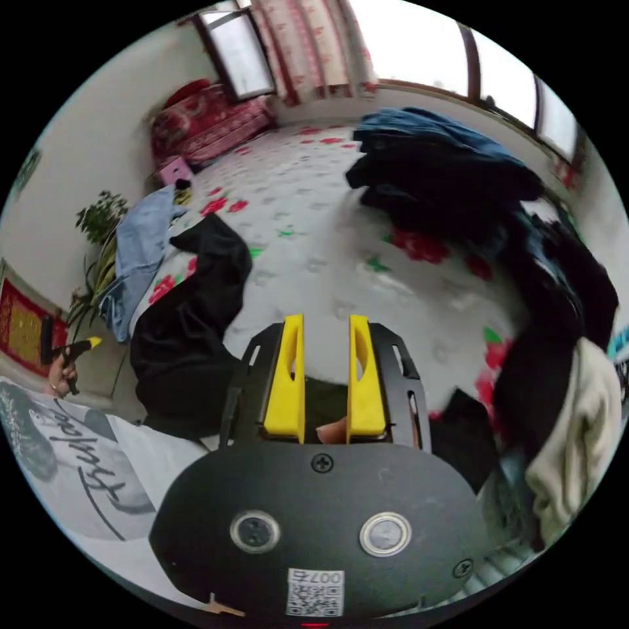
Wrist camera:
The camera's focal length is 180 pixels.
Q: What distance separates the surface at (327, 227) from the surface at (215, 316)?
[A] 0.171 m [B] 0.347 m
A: B
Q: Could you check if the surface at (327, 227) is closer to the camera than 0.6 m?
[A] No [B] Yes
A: B
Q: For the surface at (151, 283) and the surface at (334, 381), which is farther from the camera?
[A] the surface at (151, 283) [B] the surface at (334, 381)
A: A
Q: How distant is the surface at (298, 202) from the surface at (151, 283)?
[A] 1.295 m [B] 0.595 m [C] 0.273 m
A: B
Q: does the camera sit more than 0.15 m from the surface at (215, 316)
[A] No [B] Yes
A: B
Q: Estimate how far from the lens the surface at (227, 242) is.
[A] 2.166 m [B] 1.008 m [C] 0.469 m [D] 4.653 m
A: C
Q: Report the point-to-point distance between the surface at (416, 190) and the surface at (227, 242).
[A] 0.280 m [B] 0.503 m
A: B
